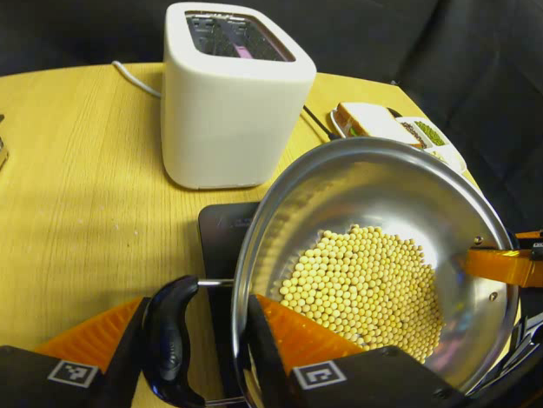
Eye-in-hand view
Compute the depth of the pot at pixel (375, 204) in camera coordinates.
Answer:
roughly 25.6 centimeters
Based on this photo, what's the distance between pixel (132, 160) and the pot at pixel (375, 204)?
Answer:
roughly 27.0 centimeters
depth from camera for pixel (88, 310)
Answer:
roughly 18.4 centimeters
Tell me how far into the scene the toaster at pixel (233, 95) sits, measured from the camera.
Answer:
roughly 18.5 centimeters
